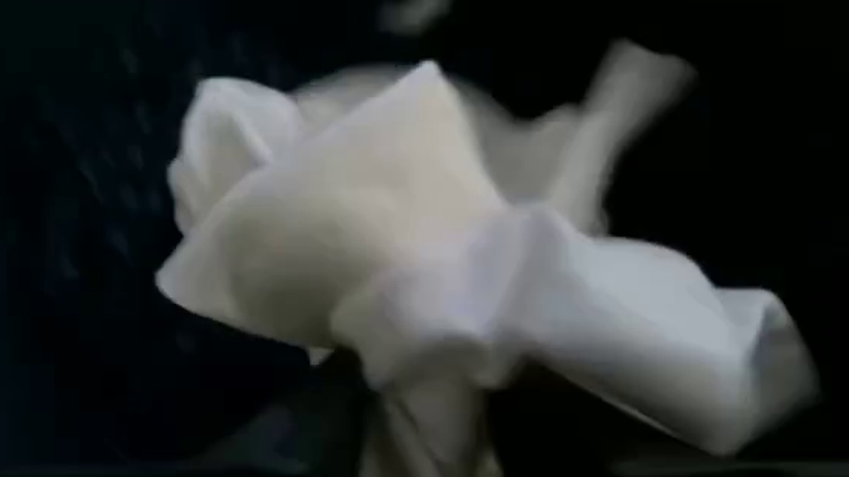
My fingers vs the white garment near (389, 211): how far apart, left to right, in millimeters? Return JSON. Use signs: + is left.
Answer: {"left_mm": 8}
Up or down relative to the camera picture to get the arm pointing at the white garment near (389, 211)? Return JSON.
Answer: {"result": "up"}
